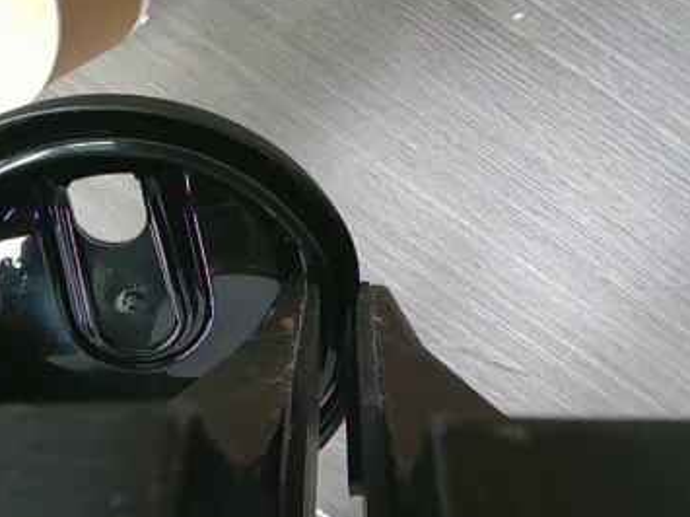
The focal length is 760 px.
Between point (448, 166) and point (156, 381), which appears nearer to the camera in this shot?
point (156, 381)

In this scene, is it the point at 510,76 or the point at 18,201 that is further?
the point at 510,76

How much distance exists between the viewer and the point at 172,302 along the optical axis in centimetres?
15.2

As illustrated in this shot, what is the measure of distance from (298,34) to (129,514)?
1.053 ft

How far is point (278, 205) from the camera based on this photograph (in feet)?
0.441

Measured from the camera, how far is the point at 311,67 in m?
0.341

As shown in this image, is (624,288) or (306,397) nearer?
(306,397)

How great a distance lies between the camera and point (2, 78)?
28.1 centimetres

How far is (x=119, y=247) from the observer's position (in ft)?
0.487

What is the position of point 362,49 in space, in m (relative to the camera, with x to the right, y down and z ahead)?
(0.008, -0.092, 0.331)

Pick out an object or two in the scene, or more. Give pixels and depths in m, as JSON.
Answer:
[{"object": "black lid", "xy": [102, 265], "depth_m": 0.149}]

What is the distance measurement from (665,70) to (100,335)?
25.0cm

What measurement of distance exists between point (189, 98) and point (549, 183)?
174 millimetres

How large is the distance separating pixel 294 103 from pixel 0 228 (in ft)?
0.727

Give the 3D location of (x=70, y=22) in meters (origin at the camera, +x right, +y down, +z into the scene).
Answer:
(-0.100, -0.086, 0.274)

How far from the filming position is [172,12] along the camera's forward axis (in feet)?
1.143

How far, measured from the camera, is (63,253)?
0.476ft

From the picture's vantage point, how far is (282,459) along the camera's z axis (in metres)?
0.076
